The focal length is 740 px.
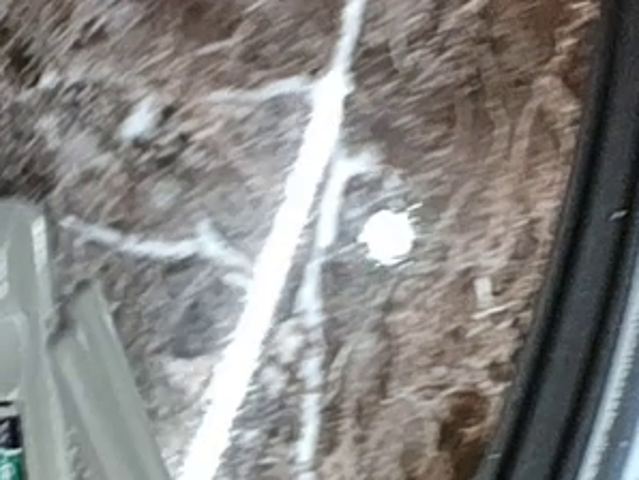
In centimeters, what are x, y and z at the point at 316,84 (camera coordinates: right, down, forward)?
(0.0, -5.3, 24.8)

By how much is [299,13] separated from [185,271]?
96 mm

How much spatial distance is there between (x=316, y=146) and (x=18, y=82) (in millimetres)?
99

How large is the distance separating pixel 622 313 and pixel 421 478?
12.3cm

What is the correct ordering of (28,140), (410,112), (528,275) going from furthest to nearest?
1. (528,275)
2. (410,112)
3. (28,140)

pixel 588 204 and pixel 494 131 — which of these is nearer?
pixel 494 131

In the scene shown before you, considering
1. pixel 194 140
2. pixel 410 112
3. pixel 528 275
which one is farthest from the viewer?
pixel 528 275

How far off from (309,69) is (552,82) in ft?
0.375

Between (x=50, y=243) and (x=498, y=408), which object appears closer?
(x=50, y=243)

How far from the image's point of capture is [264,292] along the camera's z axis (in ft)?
0.776

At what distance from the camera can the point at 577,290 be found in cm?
30.0

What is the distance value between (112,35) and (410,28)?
11.1cm

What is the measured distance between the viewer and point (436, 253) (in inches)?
10.52

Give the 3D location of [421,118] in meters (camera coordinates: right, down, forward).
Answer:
(0.038, -0.044, 0.266)

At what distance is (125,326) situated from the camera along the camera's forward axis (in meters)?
0.216

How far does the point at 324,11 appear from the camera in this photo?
25.0 centimetres

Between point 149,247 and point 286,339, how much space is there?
5.5 centimetres

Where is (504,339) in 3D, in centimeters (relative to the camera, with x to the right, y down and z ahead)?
(7.3, 3.8, 28.1)

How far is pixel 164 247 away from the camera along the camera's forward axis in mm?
222

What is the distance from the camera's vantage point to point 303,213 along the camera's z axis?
0.244 metres

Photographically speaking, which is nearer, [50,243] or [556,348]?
[50,243]

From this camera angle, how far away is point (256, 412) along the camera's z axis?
0.234 m

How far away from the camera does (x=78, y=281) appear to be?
21.0cm
